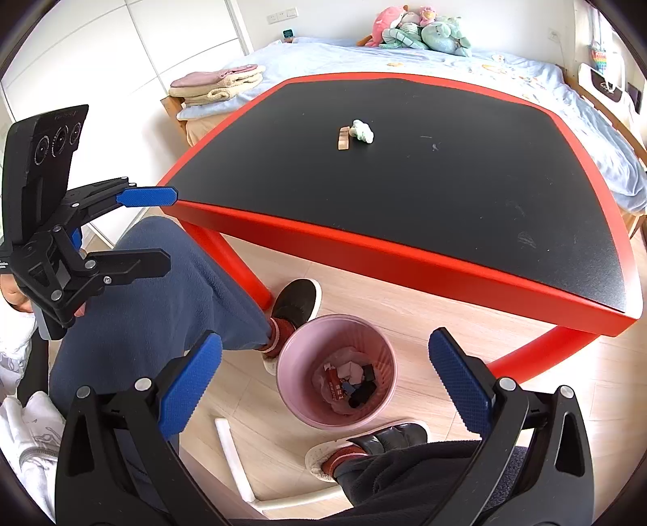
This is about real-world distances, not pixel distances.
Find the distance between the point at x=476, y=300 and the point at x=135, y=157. About 65.6 inches.
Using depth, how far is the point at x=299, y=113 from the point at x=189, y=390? About 16.8 inches.
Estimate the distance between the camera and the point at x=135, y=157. About 42.1 inches.
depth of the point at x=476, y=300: About 7.1 inches.
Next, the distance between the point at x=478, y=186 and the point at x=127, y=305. About 14.5 inches.
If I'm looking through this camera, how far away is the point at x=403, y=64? About 27.9 inches.
